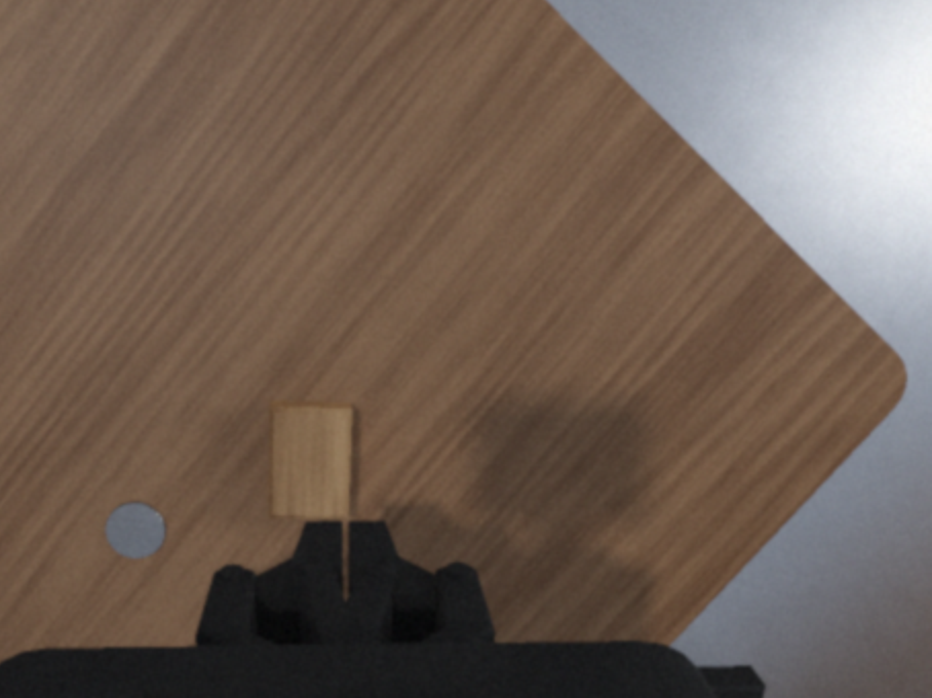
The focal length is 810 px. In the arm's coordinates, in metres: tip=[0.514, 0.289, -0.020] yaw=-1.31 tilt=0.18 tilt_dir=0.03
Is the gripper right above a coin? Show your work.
Coin: at (136, 530)
Where the gripper would land: (335, 488)
Error right in the image ≈ -0.062 m
Error up in the image ≈ -0.016 m
Image right, in the arm's axes = (cos(yaw), sin(yaw)) = (cos(-1.31), sin(-1.31)) = (0.258, -0.966)
Image up, in the arm's axes = (-sin(yaw), cos(yaw)) = (0.966, 0.258)
Move = error right × image right + error up × image up = -0.062 × (0.258, -0.966) + (-0.016) × (0.966, 0.258) = (-0.031, 0.056) m
New position = tip + move = (0.514, 0.289) + (-0.031, 0.056) = (0.483, 0.345) m
Distance to move = √((-0.031)² + 0.056²) = 0.064 m
Lined up (within 0.02 m)? 0.064 ≥ 0.02, so no
